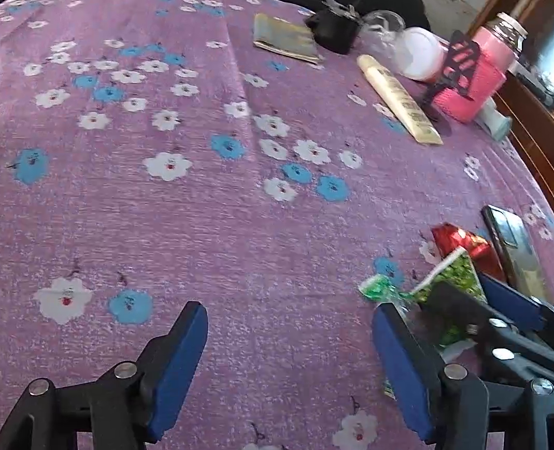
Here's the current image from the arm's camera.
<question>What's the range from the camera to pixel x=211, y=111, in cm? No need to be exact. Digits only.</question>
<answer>22</answer>
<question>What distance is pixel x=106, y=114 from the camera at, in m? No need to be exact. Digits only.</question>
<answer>0.18</answer>
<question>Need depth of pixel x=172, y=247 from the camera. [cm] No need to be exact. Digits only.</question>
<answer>15</answer>
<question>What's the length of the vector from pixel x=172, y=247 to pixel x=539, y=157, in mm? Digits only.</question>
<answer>1132</answer>
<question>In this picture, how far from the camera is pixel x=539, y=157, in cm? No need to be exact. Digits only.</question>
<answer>77</answer>
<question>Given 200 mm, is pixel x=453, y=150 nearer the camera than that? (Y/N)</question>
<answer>N.</answer>
